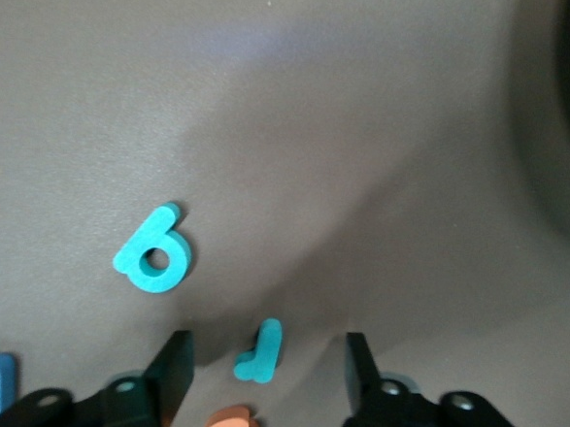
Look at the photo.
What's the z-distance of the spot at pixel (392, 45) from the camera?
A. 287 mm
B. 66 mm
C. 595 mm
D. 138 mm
D

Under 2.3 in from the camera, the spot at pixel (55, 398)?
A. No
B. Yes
A

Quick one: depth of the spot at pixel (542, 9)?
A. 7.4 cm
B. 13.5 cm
B

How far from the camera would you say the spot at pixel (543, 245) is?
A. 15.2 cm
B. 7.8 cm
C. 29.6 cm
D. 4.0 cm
A

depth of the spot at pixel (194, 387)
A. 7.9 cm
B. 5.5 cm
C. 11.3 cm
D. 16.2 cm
D

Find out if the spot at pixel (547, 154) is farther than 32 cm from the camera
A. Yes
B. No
B

